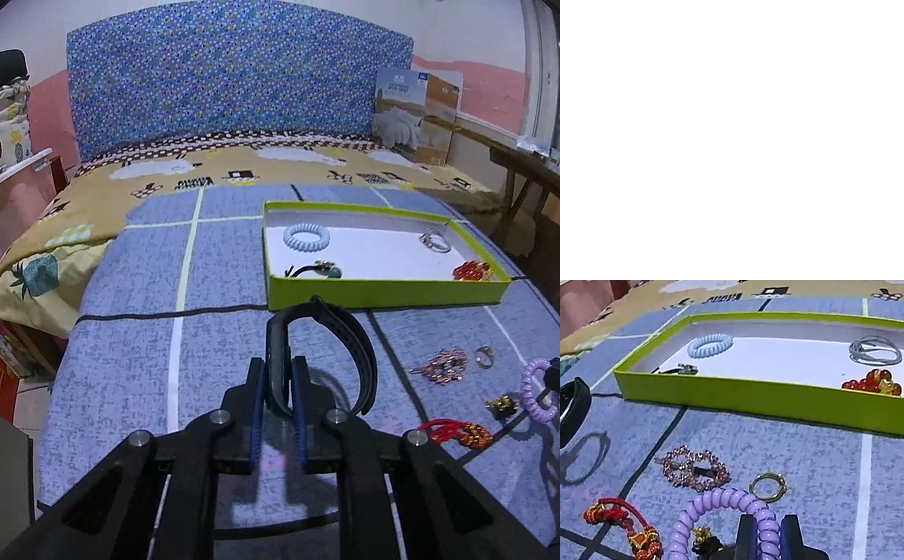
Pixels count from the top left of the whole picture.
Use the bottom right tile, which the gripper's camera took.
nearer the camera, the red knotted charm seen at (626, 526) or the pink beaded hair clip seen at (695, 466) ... red knotted charm
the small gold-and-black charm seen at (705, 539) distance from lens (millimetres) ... 157
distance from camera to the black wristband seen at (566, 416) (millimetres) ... 214
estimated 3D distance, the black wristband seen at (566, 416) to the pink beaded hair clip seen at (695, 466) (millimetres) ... 108
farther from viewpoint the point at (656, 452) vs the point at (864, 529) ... point at (656, 452)
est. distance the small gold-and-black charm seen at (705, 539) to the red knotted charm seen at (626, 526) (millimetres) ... 57
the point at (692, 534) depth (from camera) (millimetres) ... 168
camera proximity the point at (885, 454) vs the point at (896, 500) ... point at (896, 500)
